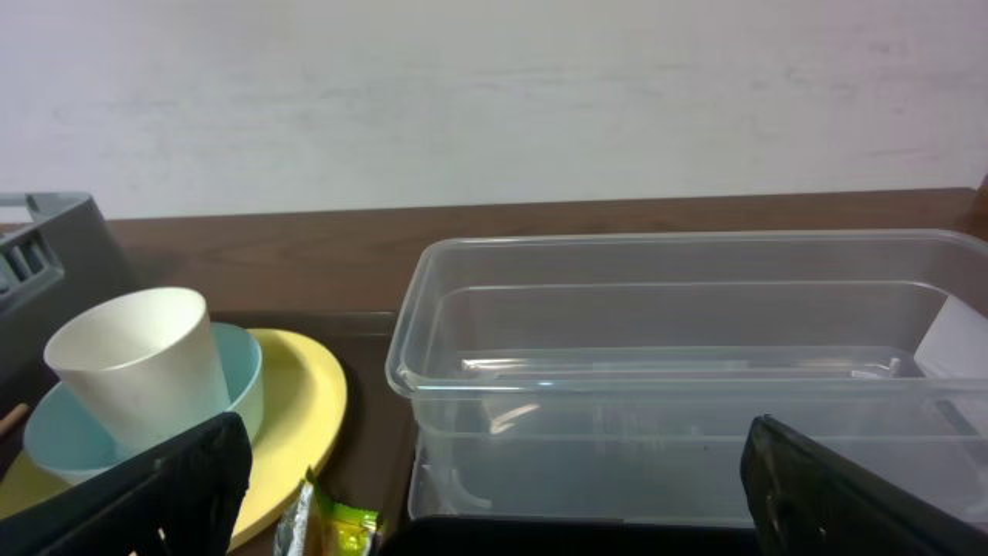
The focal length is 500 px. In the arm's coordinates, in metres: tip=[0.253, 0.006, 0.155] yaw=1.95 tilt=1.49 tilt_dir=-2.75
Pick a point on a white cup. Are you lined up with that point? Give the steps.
White cup: at (131, 372)
Spot straight below the gripper: below the image
Gap right in the image ≈ -0.182 m
Gap up in the image ≈ 0.120 m
Image right, in the arm's axes = (cos(yaw), sin(yaw)) = (cos(1.95), sin(1.95)) = (-0.370, 0.929)
Image up, in the arm's axes = (-sin(yaw), cos(yaw)) = (-0.929, -0.370)
Move = gap right · image right + gap up · image up = -0.182 · (-0.370, 0.929) + 0.120 · (-0.929, -0.370) = (-0.044, -0.213) m
Goal = tip + move = (0.253, 0.006) + (-0.044, -0.213) = (0.209, -0.207) m
Distance to move = √((-0.044)² + (-0.213)²) = 0.217 m
Lined up (within 0.02 m)? 0.217 ≥ 0.02, so no
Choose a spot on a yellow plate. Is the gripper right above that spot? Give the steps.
Yellow plate: at (303, 371)
Spot straight below the gripper: below the image
Gap right in the image ≈ -0.145 m
Gap up in the image ≈ 0.204 m
Image right, in the arm's axes = (cos(yaw), sin(yaw)) = (cos(1.95), sin(1.95)) = (-0.370, 0.929)
Image up, in the arm's axes = (-sin(yaw), cos(yaw)) = (-0.929, -0.370)
Move = gap right · image right + gap up · image up = -0.145 · (-0.370, 0.929) + 0.204 · (-0.929, -0.370) = (-0.136, -0.210) m
Goal = tip + move = (0.253, 0.006) + (-0.136, -0.210) = (0.117, -0.204) m
Distance to move = √((-0.136)² + (-0.210)²) = 0.250 m
Lined up (within 0.02 m)? 0.250 ≥ 0.02, so no
